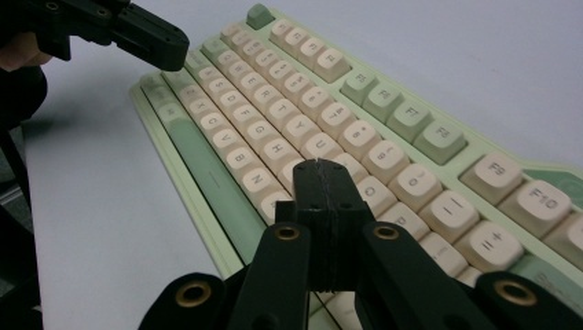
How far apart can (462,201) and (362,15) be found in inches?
8.92

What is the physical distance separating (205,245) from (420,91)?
177 mm

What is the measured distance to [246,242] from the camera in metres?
0.138

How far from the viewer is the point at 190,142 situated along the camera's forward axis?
0.182 meters

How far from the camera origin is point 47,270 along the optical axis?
0.584 ft

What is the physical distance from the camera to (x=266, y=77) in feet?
0.675

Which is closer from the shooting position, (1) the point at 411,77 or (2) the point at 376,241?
(2) the point at 376,241

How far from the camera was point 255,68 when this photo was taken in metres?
0.215

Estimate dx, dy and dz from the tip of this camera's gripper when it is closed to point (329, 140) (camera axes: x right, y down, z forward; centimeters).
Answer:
(1.2, -1.9, 4.7)

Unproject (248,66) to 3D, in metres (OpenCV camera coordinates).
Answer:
(-0.030, -0.069, 0.212)

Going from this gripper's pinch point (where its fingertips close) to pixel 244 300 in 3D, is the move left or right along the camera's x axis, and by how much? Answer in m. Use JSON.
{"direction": "left", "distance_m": 0.017}

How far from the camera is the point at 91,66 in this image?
313mm

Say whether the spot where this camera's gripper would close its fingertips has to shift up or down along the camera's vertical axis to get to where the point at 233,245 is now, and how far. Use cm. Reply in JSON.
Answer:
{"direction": "down", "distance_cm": 3.2}

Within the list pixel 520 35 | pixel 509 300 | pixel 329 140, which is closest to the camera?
pixel 509 300

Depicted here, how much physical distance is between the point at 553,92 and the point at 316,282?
0.218m

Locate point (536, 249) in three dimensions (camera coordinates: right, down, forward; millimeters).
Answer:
(95, 33, 114)

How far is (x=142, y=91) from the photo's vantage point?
0.230 meters

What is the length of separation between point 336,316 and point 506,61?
0.221 m

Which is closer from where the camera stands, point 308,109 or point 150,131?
point 308,109

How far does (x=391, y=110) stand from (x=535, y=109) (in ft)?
0.346

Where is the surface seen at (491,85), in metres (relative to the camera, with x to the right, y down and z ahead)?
(0.139, -0.055, 0.206)

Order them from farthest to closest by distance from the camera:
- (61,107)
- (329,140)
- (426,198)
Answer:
(61,107) → (329,140) → (426,198)

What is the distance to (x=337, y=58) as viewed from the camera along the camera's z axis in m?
0.189

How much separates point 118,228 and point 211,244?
0.080m

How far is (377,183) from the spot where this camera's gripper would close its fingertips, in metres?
0.042

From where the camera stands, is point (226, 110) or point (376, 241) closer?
point (376, 241)

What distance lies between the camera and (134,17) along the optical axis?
0.175 metres
